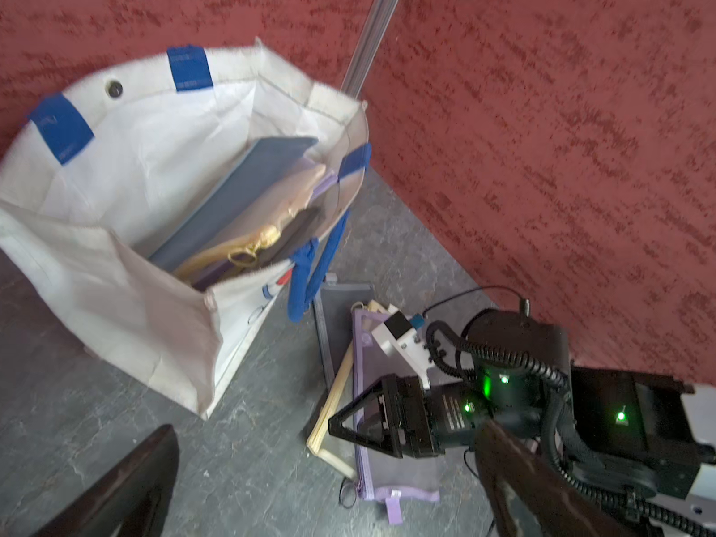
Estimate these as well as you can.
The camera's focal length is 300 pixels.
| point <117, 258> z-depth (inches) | 7.0 |
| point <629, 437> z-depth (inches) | 9.5 |
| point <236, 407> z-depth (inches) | 13.6 |
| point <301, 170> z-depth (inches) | 10.9 |
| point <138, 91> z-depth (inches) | 10.2 |
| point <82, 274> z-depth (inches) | 7.8 |
